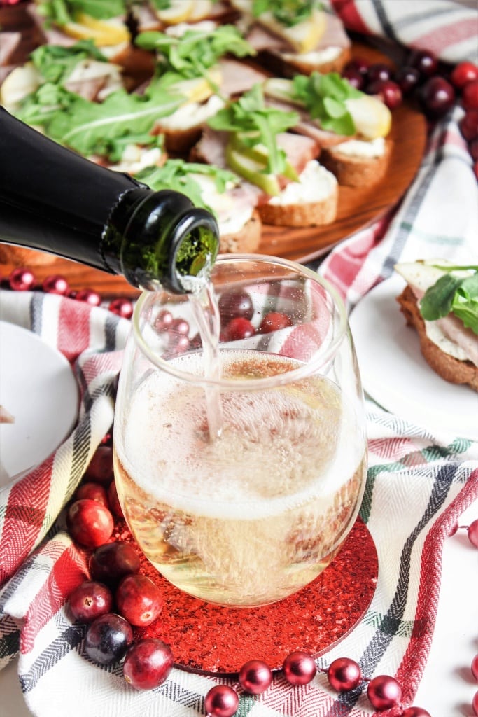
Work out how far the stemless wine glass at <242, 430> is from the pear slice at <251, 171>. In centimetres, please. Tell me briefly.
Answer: Just about 27.6cm.
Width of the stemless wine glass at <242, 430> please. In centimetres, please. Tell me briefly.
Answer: 9.2cm
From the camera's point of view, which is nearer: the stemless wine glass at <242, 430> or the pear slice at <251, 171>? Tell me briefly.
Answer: Pretty sure it's the stemless wine glass.
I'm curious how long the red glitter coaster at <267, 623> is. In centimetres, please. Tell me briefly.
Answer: It measures roughly 9.4cm.
